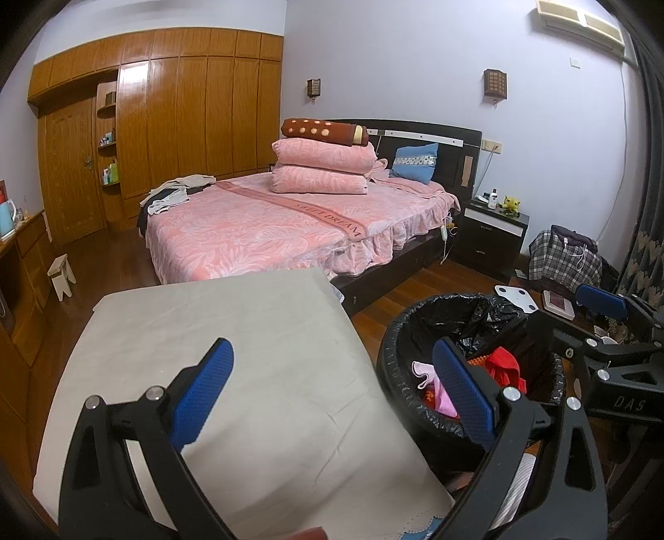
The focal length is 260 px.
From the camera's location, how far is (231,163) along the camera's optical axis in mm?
3071

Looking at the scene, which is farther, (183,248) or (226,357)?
(183,248)

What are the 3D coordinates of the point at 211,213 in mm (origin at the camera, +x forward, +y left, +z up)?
(1148, 614, 296)

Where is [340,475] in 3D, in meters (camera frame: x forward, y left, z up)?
(0.216, -0.007, -0.224)

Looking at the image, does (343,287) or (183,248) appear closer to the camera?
(183,248)

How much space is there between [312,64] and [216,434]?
367.0 centimetres

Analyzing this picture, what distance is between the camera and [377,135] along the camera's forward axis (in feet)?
7.371

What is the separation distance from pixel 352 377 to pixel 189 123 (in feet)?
11.052

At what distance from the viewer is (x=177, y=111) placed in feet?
7.179

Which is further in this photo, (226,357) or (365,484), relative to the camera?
(365,484)

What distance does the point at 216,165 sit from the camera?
9.598 feet

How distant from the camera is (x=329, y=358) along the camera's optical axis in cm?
37.9

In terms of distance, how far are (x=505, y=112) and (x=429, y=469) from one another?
225.9 cm

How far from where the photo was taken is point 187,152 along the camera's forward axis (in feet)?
8.371

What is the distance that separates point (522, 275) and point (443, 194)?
92.1 cm

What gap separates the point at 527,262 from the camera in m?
1.615

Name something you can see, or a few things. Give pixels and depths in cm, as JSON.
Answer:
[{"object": "table cloth", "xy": [277, 360], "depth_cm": 36.8}]

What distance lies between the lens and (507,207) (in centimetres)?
155.0
